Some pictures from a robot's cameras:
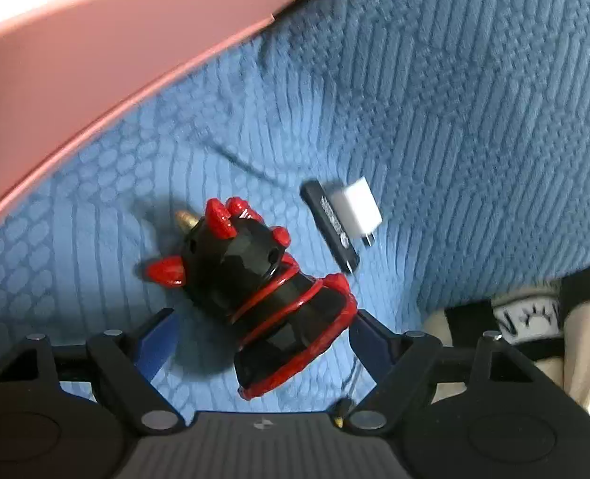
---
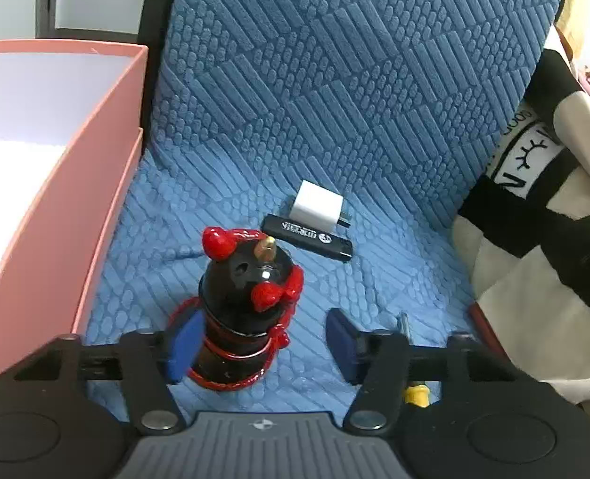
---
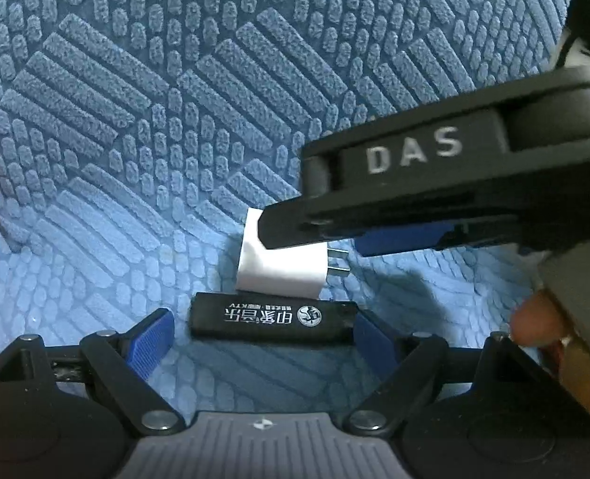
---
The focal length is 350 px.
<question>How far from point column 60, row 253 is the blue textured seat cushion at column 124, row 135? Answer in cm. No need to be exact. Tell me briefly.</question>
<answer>Somewhere around 7 centimeters.</answer>
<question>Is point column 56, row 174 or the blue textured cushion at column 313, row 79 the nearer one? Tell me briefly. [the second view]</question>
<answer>That would be point column 56, row 174.</answer>
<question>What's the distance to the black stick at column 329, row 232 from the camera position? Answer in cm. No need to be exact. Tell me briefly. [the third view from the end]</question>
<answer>It's roughly 29 centimeters from the lens.</answer>
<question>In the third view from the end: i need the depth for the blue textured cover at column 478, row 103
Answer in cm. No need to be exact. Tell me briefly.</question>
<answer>I'd say 26 centimeters.</answer>
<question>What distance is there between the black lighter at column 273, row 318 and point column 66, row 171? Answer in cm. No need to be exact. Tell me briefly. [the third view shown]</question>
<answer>approx 13 centimeters</answer>
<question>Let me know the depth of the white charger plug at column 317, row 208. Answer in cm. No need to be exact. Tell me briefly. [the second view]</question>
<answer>Its depth is about 32 centimeters.</answer>
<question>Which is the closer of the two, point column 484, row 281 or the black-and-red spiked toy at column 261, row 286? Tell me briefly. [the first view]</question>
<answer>The black-and-red spiked toy at column 261, row 286 sits closer.</answer>
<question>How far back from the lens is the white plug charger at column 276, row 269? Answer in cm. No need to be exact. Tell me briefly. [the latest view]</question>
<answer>Roughly 17 centimeters.</answer>
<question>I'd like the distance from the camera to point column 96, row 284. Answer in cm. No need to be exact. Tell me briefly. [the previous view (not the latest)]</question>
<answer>That's 21 centimeters.</answer>
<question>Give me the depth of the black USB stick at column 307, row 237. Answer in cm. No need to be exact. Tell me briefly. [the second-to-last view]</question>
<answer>Looks like 32 centimeters.</answer>
